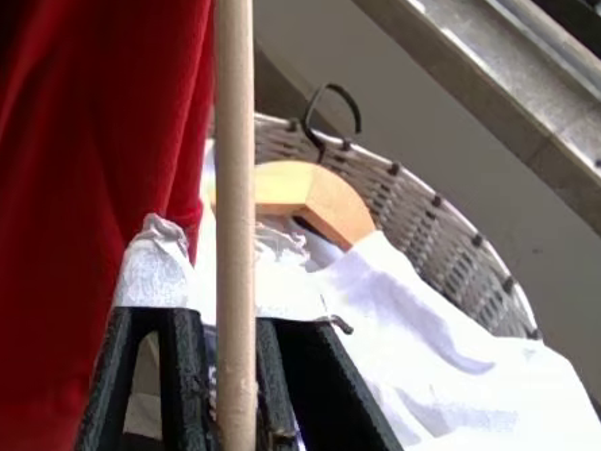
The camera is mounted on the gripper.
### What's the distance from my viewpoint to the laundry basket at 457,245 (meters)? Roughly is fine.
Maybe 0.65 meters.

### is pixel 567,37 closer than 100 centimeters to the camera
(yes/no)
yes

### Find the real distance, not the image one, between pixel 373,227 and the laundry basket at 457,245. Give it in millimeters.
Close to 69 millimeters.

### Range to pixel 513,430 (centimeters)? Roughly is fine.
I'd estimate 53 centimeters.

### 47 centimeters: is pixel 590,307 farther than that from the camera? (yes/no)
yes

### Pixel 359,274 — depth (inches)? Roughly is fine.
That's 23 inches.

